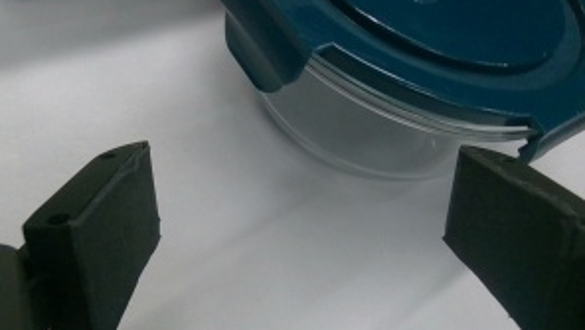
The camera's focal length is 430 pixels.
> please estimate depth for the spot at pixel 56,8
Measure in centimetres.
About 20 centimetres
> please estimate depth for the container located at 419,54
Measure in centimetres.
About 14 centimetres
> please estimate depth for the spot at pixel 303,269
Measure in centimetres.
About 16 centimetres
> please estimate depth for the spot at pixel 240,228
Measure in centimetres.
About 16 centimetres
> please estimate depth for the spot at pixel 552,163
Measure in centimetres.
About 23 centimetres
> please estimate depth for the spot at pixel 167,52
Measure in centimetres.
About 20 centimetres
